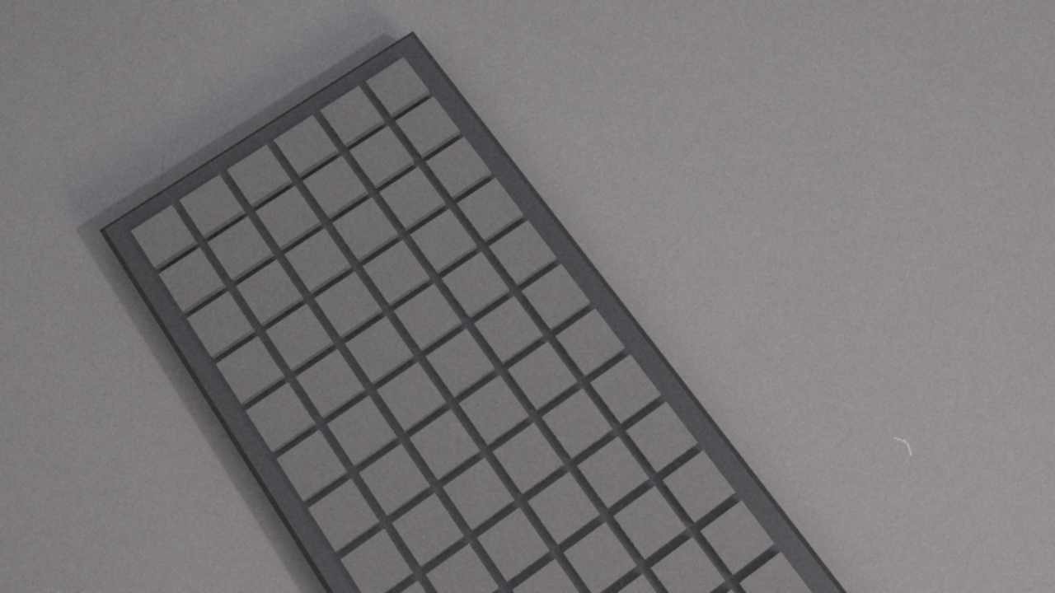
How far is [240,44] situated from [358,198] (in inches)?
3.40

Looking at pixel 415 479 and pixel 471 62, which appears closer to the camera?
pixel 415 479

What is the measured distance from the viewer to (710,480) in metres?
0.338

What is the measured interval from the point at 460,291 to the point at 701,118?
111mm

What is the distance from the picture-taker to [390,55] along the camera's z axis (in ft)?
1.273

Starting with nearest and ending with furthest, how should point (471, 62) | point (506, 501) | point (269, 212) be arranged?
point (506, 501) < point (269, 212) < point (471, 62)

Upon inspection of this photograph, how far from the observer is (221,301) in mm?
360

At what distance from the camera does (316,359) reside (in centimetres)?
35.6

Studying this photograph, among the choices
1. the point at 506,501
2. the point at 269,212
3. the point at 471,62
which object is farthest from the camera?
the point at 471,62

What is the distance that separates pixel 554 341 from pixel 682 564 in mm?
81

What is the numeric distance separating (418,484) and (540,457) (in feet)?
0.128

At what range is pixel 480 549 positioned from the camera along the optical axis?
0.337 metres

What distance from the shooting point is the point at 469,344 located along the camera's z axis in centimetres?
35.3

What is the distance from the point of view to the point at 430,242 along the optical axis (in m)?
0.364

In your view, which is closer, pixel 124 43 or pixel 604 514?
pixel 604 514

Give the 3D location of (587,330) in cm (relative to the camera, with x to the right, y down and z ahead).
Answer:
(1.9, 1.1, 35.3)

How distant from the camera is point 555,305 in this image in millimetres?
356

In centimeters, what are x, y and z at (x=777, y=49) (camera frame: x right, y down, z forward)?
(9.2, -9.0, 39.9)

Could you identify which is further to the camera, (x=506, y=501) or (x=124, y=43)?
(x=124, y=43)

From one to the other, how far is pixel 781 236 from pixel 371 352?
0.146m

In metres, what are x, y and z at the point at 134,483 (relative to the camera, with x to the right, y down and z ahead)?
(-0.130, 0.062, 0.361)

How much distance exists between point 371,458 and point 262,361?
0.048m

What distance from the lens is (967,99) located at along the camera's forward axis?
0.390 meters
